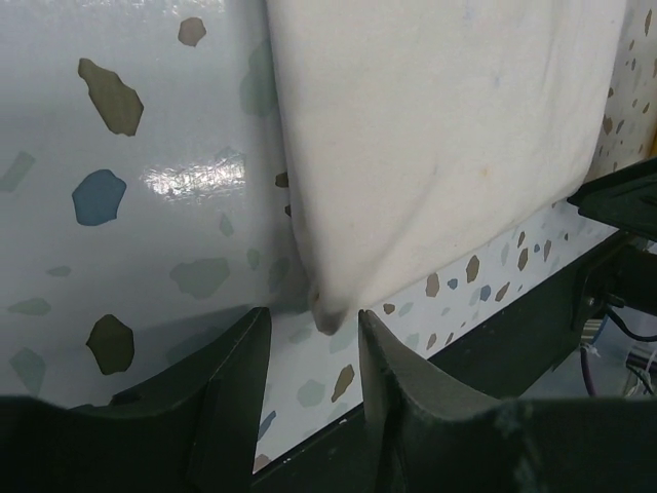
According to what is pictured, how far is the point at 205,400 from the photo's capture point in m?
0.073

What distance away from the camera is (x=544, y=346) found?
38.2 centimetres

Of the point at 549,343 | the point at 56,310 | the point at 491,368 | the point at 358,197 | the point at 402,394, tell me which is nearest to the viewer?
the point at 402,394

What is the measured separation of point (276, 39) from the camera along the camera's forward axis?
0.116 meters

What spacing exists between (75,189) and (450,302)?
0.674 ft

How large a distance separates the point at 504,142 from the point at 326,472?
0.194m

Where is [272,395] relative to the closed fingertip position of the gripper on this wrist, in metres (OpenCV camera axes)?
(-0.019, 0.038, 0.024)

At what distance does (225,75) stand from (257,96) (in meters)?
0.012

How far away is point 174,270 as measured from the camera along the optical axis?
0.126 metres

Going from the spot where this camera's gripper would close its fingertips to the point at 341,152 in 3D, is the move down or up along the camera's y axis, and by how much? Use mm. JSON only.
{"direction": "up", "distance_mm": 57}

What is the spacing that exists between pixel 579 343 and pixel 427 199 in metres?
0.399

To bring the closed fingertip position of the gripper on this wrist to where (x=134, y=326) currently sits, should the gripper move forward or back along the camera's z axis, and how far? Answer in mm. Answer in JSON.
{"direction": "back", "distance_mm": 25}

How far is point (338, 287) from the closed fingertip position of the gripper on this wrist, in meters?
0.014

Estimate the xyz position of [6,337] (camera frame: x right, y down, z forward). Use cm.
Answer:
(-8.5, 2.3, 10.3)

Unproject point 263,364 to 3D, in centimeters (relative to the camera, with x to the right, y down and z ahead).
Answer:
(-2.3, 3.7, 12.8)

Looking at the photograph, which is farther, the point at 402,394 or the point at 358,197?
the point at 358,197

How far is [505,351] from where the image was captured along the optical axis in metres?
0.324

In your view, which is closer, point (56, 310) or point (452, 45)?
point (56, 310)

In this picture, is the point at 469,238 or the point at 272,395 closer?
the point at 272,395

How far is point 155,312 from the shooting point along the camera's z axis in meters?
0.127

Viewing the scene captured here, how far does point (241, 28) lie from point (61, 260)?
0.271 feet

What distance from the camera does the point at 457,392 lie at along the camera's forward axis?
2.91 inches

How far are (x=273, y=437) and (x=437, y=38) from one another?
0.179 m

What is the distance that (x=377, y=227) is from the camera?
15.5 cm

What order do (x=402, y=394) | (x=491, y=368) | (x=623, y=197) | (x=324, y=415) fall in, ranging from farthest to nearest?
(x=491, y=368) > (x=623, y=197) > (x=324, y=415) > (x=402, y=394)

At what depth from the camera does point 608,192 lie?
27.3 cm

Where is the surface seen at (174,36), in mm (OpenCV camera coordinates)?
(-43, -57, 106)
